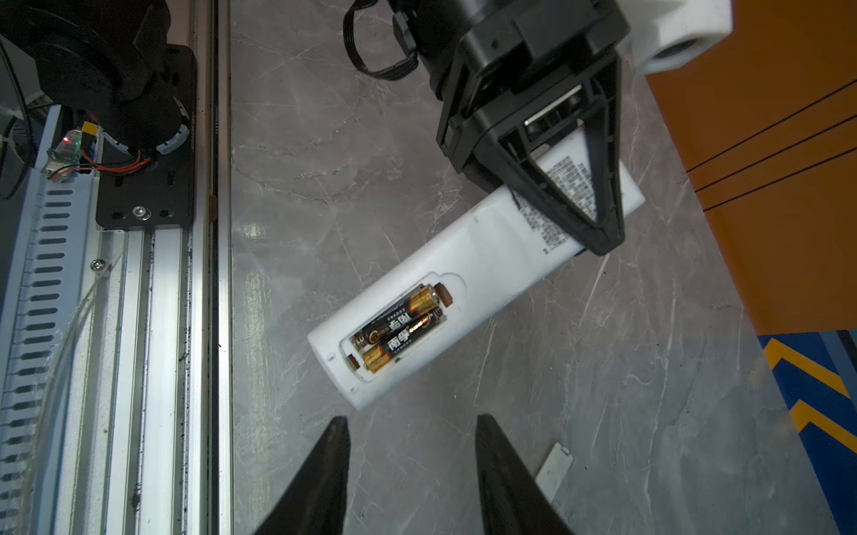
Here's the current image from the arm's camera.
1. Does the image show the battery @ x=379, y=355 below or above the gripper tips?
Above.
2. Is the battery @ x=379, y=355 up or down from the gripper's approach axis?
Down.
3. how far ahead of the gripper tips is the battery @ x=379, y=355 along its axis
0.053 m.
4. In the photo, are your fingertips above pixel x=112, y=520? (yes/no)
Yes.
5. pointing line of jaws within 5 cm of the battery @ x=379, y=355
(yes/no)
Yes.
